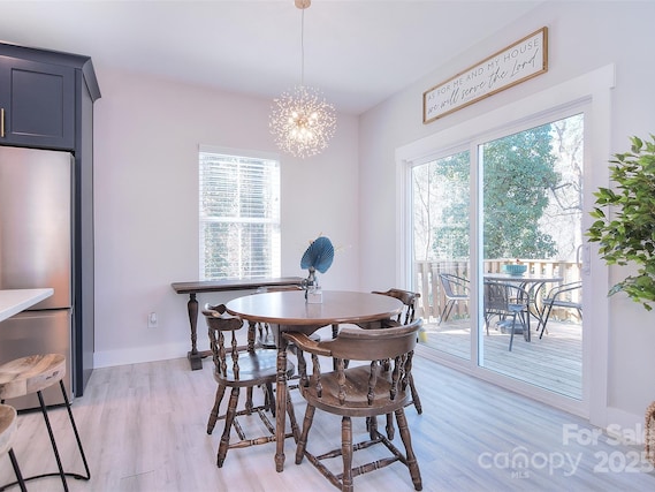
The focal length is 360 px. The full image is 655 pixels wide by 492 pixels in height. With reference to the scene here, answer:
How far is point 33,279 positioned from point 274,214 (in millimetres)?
2423

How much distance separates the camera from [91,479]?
5.83ft

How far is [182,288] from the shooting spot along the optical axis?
3.41 m

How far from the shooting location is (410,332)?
159 centimetres

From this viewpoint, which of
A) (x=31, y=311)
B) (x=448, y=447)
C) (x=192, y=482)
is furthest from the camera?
(x=31, y=311)

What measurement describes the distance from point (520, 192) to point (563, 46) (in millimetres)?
1057

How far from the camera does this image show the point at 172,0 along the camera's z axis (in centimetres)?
254

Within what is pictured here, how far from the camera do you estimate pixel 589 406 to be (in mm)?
2475

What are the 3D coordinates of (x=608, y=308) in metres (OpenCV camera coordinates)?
(1.77, 0.39, 2.37)

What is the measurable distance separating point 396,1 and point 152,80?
255 cm

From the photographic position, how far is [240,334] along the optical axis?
13.9ft

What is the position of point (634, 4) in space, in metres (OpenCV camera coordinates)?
(1.83, -1.44, 2.25)

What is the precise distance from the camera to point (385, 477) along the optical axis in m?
1.85

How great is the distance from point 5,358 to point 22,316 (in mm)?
299

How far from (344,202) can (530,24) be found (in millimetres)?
2658

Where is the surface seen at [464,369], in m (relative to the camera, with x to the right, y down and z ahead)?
(1.27, 1.15, 3.44)

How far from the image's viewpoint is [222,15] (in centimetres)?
272

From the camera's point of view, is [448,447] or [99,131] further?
[99,131]

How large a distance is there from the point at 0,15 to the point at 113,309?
2.53 m

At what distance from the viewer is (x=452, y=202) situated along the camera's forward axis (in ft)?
12.1

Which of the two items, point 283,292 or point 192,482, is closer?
point 192,482

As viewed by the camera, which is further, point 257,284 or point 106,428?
point 257,284

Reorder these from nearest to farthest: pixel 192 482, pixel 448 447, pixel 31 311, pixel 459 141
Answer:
1. pixel 192 482
2. pixel 448 447
3. pixel 31 311
4. pixel 459 141
